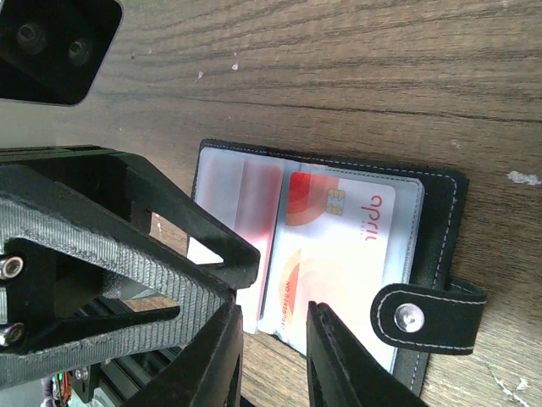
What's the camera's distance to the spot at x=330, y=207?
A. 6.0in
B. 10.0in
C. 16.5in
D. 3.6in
A. 6.0in
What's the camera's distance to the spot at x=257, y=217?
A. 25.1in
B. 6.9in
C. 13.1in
B. 6.9in
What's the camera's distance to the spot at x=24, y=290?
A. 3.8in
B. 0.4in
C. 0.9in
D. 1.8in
A. 3.8in
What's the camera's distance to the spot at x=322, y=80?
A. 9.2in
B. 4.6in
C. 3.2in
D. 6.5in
D. 6.5in
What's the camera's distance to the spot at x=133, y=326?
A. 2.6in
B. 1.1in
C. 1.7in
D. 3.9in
D. 3.9in
